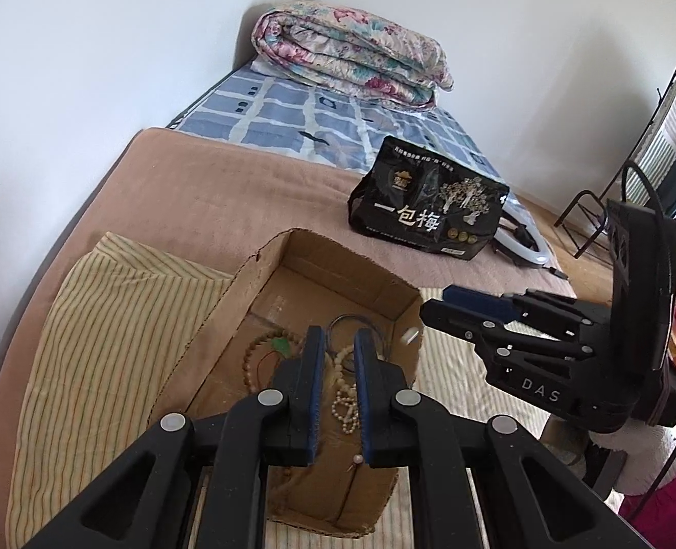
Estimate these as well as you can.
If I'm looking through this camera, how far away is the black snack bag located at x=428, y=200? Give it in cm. 44.2 centimetres
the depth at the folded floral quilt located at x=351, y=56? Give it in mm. 891 millimetres
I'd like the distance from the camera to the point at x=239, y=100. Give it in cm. 71.5 centimetres
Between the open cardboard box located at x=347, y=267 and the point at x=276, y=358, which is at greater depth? The open cardboard box located at x=347, y=267
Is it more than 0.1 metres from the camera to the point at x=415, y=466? No
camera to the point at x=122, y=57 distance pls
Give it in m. 0.281 metres
